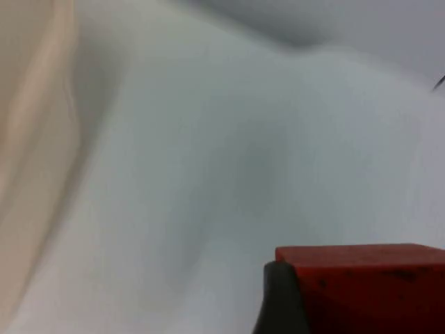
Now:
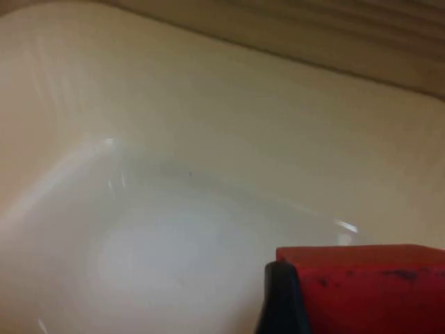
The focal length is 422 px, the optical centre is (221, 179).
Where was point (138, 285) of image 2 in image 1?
out of view
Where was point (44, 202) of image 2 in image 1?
out of view
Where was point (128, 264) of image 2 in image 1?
out of view
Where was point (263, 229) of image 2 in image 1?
out of view
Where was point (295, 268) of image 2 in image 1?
on the gripper
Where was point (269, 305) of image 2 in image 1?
on the gripper
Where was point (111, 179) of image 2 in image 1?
out of view
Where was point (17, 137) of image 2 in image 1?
out of view
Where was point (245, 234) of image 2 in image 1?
out of view
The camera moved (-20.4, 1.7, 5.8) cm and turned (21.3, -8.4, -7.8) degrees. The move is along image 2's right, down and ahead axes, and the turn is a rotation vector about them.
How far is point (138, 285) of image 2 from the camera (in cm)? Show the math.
Same point in image 1: out of view, so can't triangulate
Depth by eye ≈ 28.5 cm
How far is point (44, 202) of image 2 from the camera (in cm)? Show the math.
Same point in image 1: out of view, so can't triangulate
Depth by eye ≈ 32.7 cm
